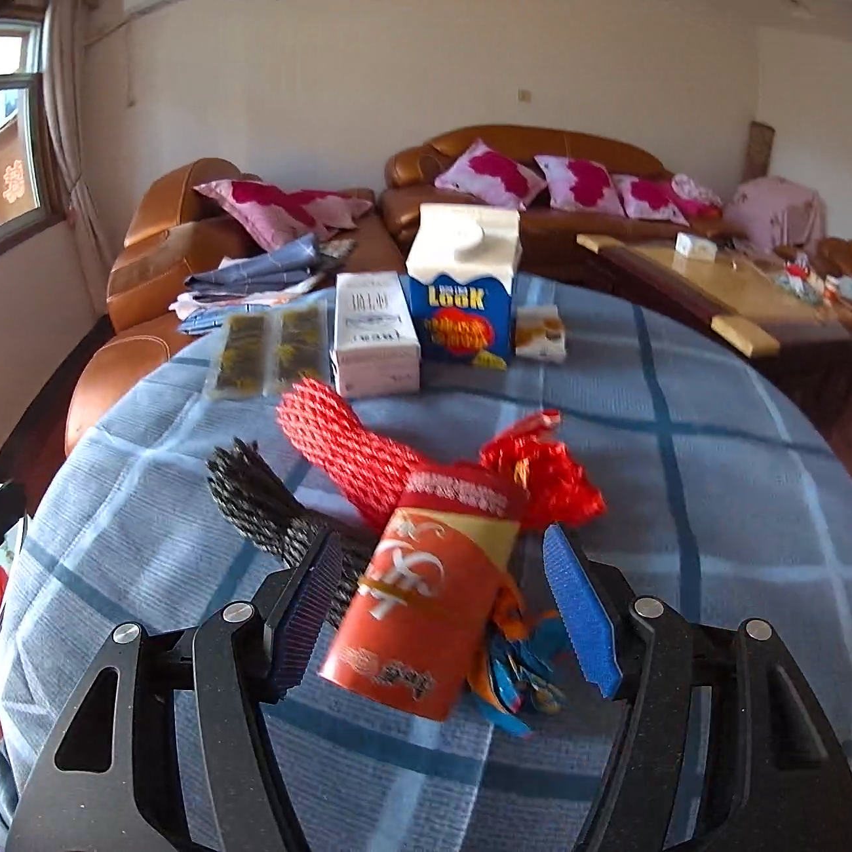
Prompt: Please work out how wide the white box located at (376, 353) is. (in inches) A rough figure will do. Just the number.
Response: 2

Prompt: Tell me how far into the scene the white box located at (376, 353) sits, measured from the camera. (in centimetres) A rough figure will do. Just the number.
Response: 24

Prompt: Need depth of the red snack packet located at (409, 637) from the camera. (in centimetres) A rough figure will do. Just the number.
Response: 11

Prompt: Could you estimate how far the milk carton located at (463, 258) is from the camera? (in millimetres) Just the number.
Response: 243

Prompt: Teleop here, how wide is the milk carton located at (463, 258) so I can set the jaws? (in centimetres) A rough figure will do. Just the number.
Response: 7

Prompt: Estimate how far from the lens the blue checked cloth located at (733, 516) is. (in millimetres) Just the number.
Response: 172

